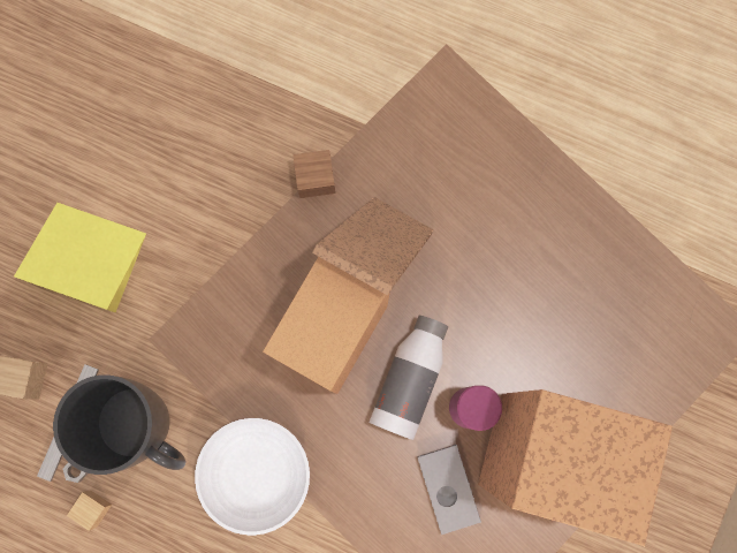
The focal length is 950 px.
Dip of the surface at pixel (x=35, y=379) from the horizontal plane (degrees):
90
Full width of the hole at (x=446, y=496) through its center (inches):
0.8
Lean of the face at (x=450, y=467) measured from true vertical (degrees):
90
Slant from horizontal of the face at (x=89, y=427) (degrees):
84
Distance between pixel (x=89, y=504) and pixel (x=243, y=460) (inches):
5.7
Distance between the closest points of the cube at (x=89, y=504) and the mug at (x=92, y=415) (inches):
1.5
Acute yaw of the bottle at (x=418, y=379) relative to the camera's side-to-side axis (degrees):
68
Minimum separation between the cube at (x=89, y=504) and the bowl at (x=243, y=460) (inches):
3.3
